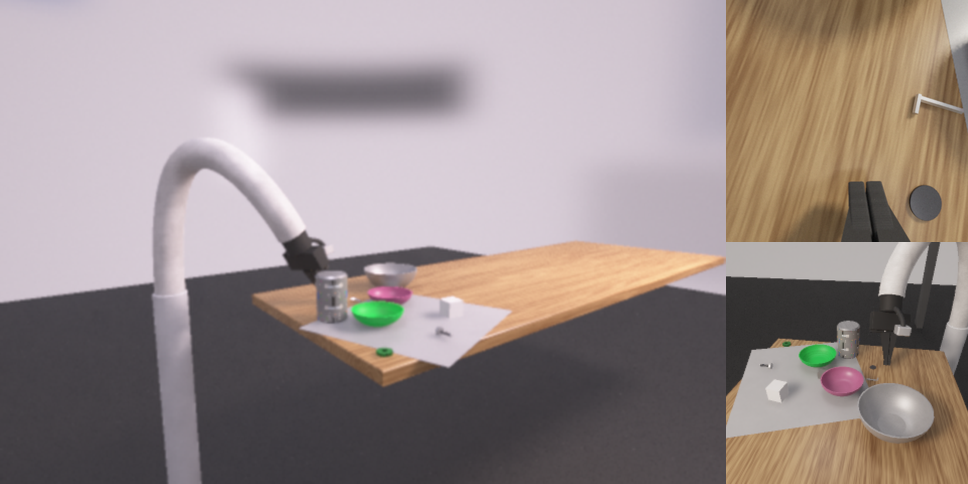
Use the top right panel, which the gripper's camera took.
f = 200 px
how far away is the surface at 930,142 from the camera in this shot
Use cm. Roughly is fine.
13 cm
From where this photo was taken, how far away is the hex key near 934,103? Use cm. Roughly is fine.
14 cm
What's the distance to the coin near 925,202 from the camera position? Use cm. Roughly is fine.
12 cm
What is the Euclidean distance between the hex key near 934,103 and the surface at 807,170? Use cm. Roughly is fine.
10 cm
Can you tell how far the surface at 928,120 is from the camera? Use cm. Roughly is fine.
14 cm
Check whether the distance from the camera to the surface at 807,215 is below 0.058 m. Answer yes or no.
No
